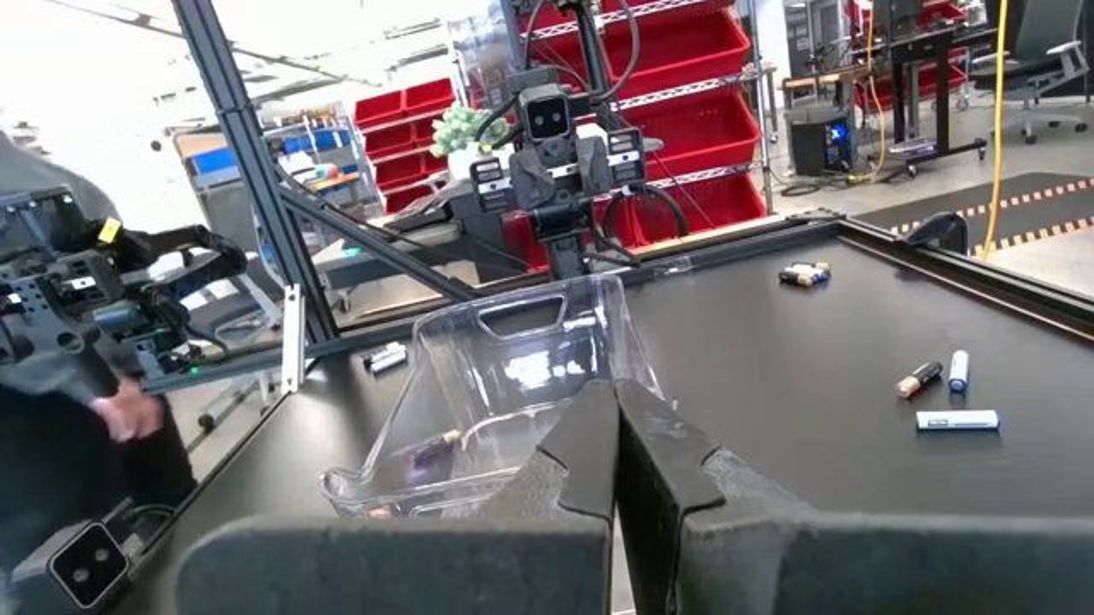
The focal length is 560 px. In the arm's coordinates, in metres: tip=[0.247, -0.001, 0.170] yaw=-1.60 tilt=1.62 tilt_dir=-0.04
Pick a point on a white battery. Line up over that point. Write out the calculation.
White battery: at (954, 419)
Spot straight below the gripper: below the image
Gap right in the image ≈ 0.210 m
Gap up in the image ≈ 0.216 m
Image right, in the arm's axes = (cos(yaw), sin(yaw)) = (cos(-1.60), sin(-1.60)) = (-0.029, -1.000)
Image up, in the arm's axes = (-sin(yaw), cos(yaw)) = (1.000, -0.029)
Move = gap right · image right + gap up · image up = 0.210 · (-0.029, -1.000) + 0.216 · (1.000, -0.029) = (0.210, -0.216) m
Goal = tip + move = (0.247, -0.001) + (0.210, -0.216) = (0.457, -0.217) m
Distance to move = √(0.210² + (-0.216)²) = 0.301 m
Lined up to begin with (within 0.02 m)? 0.301 ≥ 0.02, so no
